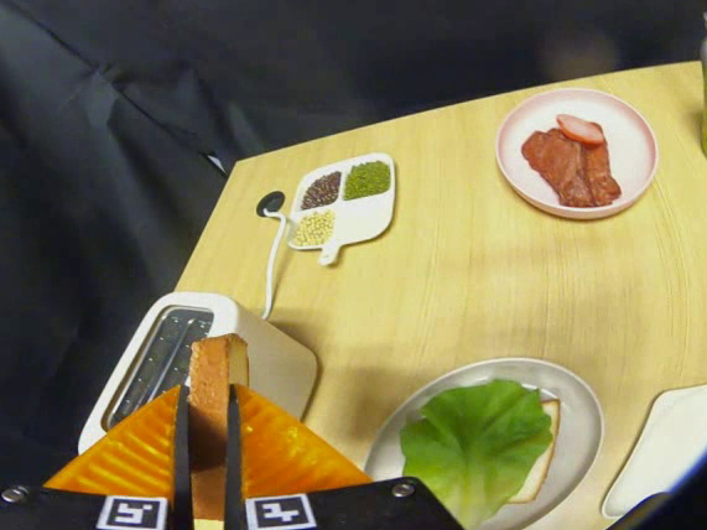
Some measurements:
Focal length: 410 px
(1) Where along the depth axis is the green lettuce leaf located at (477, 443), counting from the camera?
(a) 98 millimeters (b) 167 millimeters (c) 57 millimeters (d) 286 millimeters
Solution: (d)
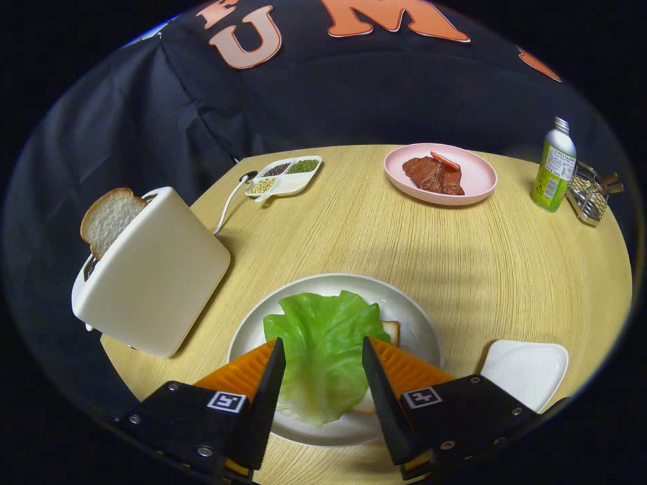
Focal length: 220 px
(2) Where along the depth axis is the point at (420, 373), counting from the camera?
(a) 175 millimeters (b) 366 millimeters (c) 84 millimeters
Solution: (c)
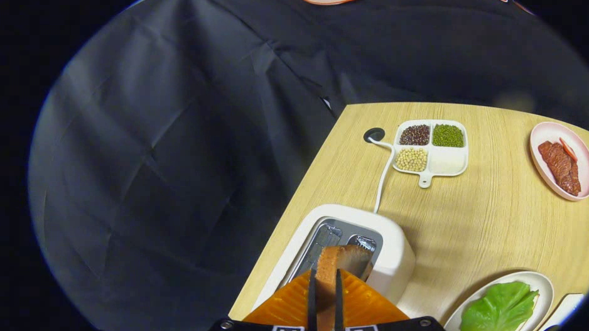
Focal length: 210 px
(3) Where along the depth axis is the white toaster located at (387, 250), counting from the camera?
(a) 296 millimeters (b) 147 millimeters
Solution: (b)
